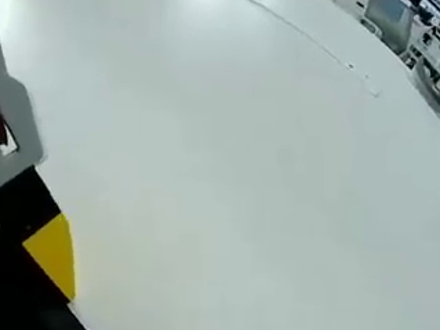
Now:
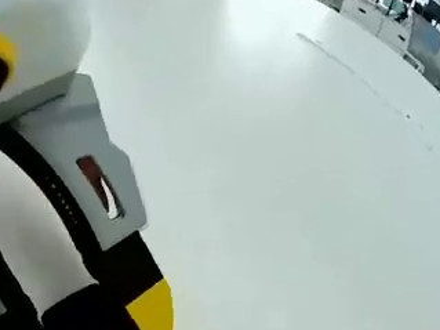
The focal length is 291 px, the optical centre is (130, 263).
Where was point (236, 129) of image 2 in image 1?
[153, 75]
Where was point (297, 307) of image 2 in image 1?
[212, 234]
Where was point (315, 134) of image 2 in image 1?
[239, 77]
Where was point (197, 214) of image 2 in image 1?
[106, 153]
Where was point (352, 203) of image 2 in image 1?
[277, 138]
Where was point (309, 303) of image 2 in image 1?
[226, 230]
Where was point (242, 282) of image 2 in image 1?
[150, 212]
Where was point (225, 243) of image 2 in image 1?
[133, 177]
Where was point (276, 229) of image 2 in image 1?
[188, 162]
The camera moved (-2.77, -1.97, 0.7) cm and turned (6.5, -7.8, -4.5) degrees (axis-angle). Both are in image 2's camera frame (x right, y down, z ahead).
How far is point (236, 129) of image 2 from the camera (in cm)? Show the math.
In image 1: (153, 75)
Lens distortion: too large to triangulate
Depth by eye ≈ 20.8 cm
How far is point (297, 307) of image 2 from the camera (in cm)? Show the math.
In image 1: (212, 234)
Lens distortion: too large to triangulate
Depth by eye ≈ 15.0 cm
